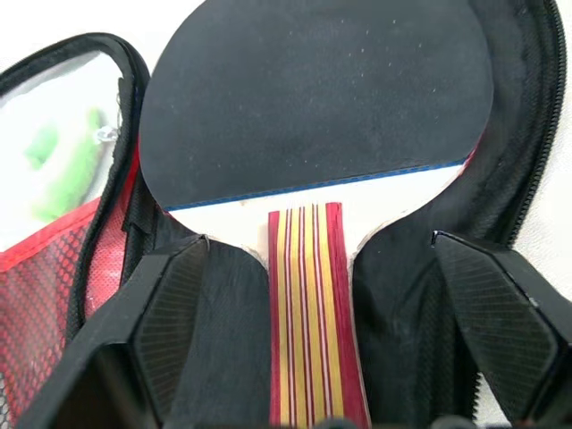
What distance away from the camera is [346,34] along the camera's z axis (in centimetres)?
15.1

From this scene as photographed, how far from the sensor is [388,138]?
13.0cm

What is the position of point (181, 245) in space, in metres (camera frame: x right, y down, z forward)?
(-0.025, 0.008, 0.089)

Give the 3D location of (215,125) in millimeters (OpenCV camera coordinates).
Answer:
(-29, -39, 156)

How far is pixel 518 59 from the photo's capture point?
0.135 metres

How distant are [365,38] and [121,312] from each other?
0.140m

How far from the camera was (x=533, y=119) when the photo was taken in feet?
0.407

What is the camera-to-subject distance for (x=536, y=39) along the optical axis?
0.134 metres

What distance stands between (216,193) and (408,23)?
0.344 feet

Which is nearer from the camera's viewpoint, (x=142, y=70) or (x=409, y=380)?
(x=409, y=380)

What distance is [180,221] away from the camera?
0.145 meters

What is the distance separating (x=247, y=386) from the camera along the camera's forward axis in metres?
0.121

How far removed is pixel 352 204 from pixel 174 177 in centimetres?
7.8

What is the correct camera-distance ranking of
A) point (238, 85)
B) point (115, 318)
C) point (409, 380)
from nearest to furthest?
1. point (115, 318)
2. point (409, 380)
3. point (238, 85)

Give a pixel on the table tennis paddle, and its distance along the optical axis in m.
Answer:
(314, 98), 0.146 m

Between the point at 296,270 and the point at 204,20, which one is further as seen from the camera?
the point at 204,20

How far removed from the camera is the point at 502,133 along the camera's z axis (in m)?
0.127

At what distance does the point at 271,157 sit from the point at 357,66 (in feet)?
0.170
